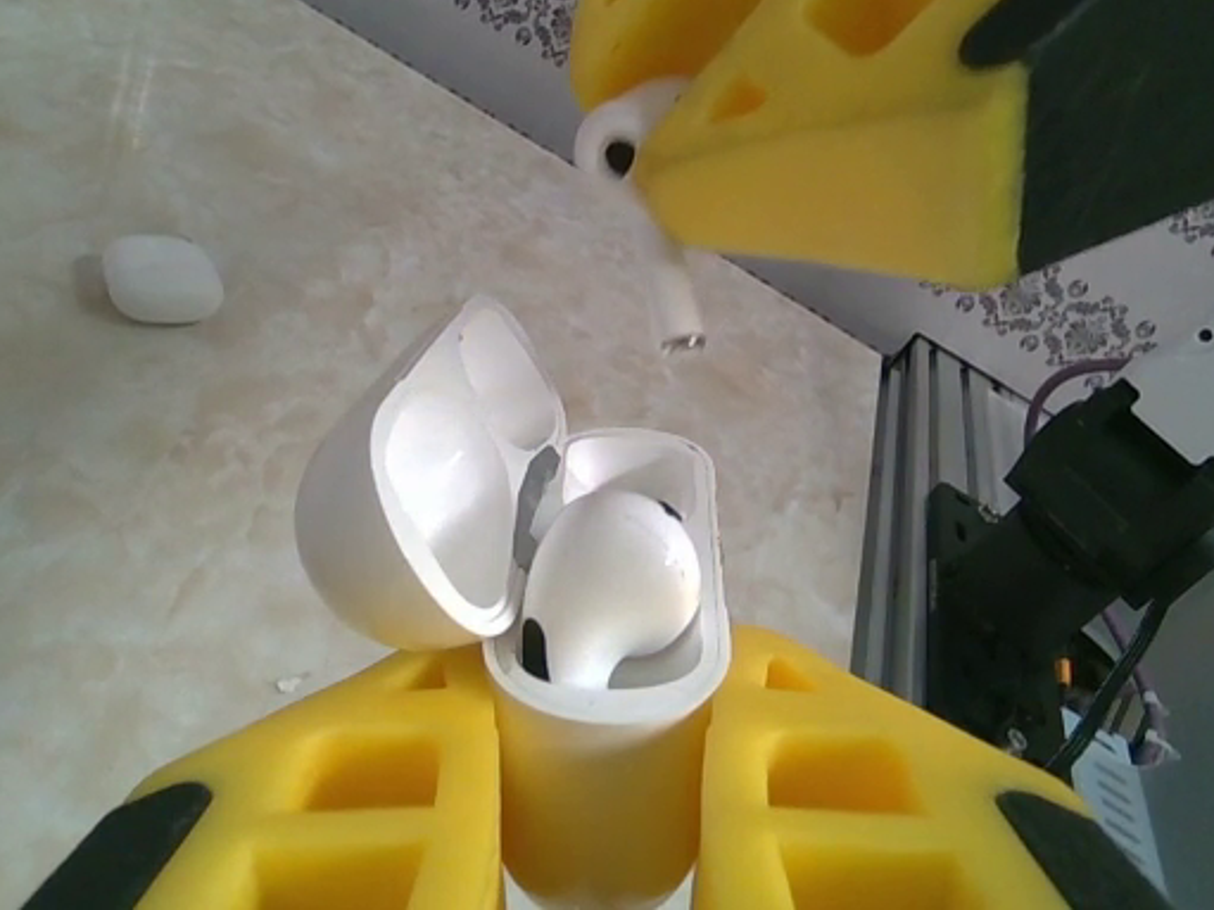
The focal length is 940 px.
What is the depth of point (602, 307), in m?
0.573
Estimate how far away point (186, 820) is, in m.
0.058
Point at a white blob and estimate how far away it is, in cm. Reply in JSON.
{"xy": [162, 279], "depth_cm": 38.9}
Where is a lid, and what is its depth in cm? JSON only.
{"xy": [426, 488], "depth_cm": 8.1}
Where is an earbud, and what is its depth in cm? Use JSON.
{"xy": [616, 583], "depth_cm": 7.9}
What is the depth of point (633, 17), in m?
0.102
